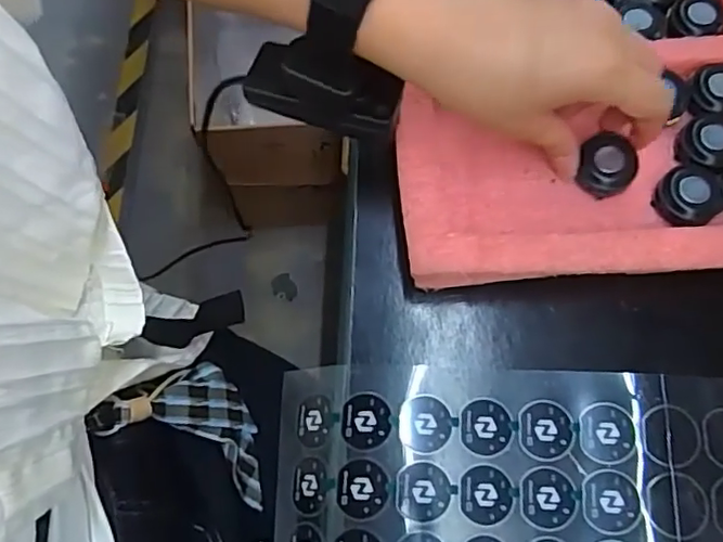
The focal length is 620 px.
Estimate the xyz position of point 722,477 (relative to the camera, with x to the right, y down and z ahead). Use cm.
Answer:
(15.8, 9.1, 26.5)

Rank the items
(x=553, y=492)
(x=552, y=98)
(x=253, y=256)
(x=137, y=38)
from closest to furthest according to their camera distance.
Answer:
(x=552, y=98) < (x=553, y=492) < (x=253, y=256) < (x=137, y=38)

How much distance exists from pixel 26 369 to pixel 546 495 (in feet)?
0.721

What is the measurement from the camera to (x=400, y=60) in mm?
247

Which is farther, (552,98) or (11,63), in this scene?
(552,98)

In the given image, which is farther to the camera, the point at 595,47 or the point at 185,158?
the point at 185,158

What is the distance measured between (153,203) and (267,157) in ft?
1.261

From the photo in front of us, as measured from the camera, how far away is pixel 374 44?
0.246 metres

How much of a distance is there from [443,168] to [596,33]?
0.299ft

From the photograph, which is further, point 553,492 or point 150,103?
point 150,103

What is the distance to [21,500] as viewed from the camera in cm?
21.8

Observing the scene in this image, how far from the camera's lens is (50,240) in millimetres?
278

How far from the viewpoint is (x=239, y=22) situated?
102.1 centimetres

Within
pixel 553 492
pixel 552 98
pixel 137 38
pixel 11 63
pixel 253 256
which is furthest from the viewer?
pixel 137 38

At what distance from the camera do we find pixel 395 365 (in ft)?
0.947

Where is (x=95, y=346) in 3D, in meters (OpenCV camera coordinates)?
(-0.122, 0.035, 0.288)

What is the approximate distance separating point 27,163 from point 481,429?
8.64 inches

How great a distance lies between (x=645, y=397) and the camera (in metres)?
0.276

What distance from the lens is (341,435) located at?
284mm

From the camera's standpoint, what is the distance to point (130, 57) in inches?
48.14

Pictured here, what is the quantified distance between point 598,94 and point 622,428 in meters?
0.147

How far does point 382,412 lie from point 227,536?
0.593 ft

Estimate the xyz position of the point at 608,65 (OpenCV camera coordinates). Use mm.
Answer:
(95, -79, 234)
